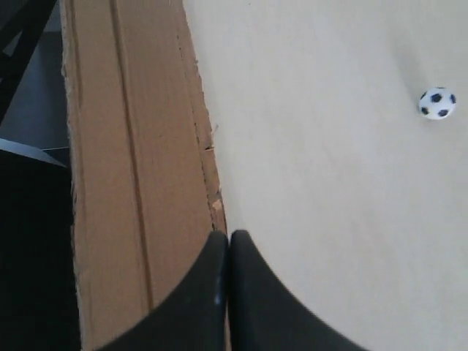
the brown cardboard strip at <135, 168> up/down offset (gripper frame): Down 43 millimetres.
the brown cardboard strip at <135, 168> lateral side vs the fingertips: Left.
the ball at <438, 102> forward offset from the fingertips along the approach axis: 320 millimetres.
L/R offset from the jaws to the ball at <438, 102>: Right 245 millimetres.
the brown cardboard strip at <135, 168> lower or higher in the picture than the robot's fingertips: Higher.
